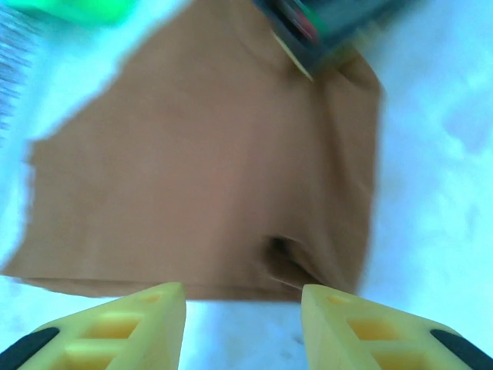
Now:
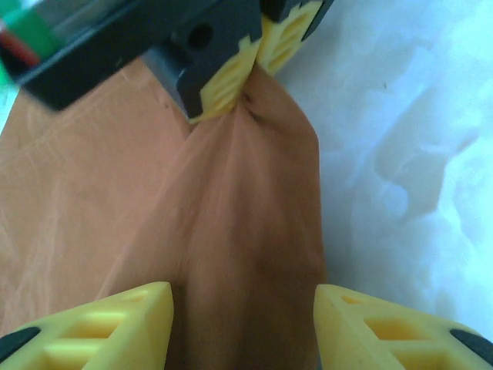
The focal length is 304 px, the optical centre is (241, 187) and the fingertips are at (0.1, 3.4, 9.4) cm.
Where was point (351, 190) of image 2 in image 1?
[417, 140]
